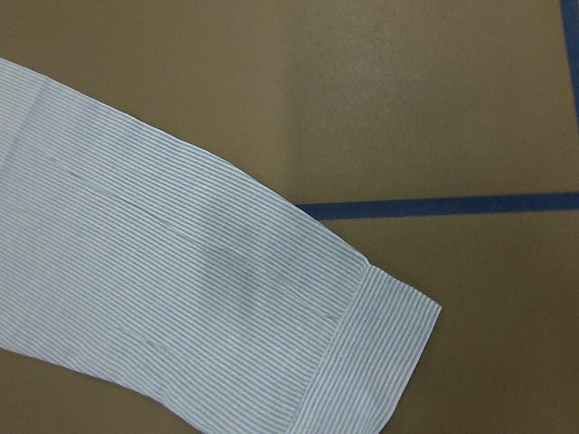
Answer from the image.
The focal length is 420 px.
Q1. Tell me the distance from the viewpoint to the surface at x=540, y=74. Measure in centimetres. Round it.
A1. 24 centimetres from the camera.

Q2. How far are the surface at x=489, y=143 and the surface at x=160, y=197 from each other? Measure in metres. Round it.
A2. About 0.20 metres apart.

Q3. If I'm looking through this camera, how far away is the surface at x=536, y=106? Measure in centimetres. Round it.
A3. 23 centimetres.

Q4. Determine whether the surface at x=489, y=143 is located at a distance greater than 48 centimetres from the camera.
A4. Nope.

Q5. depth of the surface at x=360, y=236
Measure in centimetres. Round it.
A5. Roughly 24 centimetres from the viewpoint.

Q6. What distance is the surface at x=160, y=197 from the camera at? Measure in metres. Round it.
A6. Depth: 0.26 metres.

